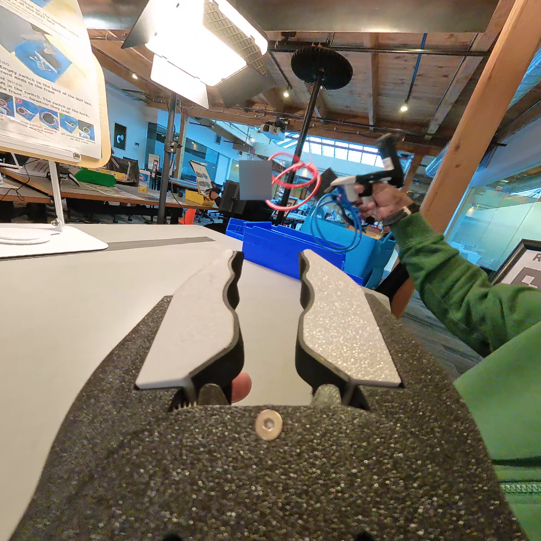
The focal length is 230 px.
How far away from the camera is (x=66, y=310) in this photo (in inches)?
10.72

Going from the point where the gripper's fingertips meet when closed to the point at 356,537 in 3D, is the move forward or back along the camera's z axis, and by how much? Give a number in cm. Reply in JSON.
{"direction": "back", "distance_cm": 10.7}

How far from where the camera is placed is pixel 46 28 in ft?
1.317

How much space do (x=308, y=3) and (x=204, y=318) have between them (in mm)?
2747

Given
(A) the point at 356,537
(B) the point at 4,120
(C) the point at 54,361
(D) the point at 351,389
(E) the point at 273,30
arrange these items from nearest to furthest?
(A) the point at 356,537
(D) the point at 351,389
(C) the point at 54,361
(B) the point at 4,120
(E) the point at 273,30

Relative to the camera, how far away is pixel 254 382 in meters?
0.246

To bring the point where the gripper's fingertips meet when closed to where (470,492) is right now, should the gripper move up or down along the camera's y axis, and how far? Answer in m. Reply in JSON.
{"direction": "down", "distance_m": 0.053}

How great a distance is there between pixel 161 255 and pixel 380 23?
91.87 inches

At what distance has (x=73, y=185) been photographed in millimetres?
1654

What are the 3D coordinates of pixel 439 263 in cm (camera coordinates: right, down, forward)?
(36.5, -1.6, 49.0)

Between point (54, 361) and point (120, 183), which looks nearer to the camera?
point (54, 361)

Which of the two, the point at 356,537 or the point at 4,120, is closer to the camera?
the point at 356,537

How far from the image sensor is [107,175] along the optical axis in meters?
1.950

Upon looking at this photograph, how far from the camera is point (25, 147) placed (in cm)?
38.8

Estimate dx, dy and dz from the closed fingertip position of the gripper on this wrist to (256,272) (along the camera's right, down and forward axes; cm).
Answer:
(-3.4, 1.6, 43.6)

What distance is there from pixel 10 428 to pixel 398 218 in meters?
0.664

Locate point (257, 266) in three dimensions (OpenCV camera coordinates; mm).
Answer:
(-37, -11, 634)

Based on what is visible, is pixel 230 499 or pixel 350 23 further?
pixel 350 23

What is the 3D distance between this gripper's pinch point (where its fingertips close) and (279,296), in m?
0.340

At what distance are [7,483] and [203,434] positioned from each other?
18.0 centimetres

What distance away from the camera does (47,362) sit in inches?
7.99

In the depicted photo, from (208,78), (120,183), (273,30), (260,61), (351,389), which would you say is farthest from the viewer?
(120,183)

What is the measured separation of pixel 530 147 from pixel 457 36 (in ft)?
6.246

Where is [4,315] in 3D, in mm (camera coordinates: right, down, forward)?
(-281, 47, 239)

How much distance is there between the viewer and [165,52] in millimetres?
622

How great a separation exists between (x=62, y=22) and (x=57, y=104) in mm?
153

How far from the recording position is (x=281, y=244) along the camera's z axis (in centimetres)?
60.2
